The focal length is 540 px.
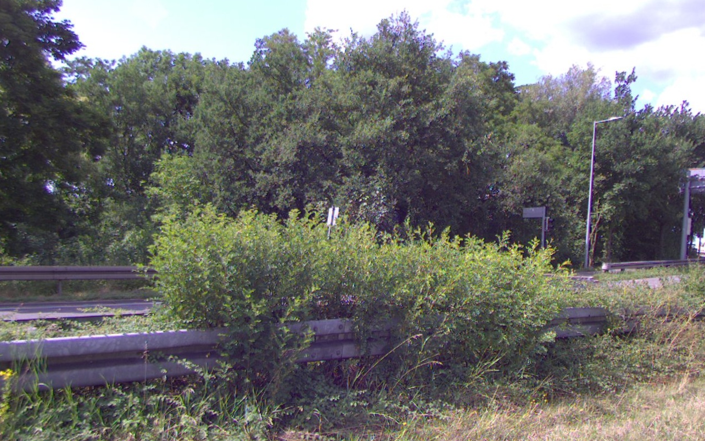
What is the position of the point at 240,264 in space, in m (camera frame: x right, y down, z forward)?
(-0.79, 0.30, 3.78)

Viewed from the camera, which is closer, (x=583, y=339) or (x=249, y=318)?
(x=249, y=318)

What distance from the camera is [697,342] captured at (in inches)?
239

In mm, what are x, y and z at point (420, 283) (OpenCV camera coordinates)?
(573, 514, 4604)

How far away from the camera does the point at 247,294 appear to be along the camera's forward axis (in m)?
3.68

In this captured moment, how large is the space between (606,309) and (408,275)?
2.73 metres

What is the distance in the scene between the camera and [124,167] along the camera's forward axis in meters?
39.8

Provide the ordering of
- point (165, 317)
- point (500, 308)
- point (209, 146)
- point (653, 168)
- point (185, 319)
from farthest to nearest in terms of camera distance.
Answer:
point (653, 168) → point (209, 146) → point (500, 308) → point (165, 317) → point (185, 319)

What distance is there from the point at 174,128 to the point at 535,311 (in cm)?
3876

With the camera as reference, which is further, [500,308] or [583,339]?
[583,339]

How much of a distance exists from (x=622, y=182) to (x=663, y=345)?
102 feet

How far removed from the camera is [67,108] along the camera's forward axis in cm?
1400

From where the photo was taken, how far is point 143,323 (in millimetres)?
3643

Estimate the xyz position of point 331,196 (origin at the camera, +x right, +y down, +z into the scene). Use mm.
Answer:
(-792, -841, 20373)

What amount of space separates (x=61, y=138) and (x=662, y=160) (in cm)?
3429

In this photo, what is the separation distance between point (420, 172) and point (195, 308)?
71.1 ft

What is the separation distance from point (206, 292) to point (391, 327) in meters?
1.55

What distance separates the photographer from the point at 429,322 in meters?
4.52

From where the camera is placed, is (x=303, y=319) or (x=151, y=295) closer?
(x=151, y=295)

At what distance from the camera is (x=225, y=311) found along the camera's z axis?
3.48 m

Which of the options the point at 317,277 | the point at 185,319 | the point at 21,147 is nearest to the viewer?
the point at 185,319

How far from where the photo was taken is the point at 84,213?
138 feet

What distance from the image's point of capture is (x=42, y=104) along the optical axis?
44.1ft
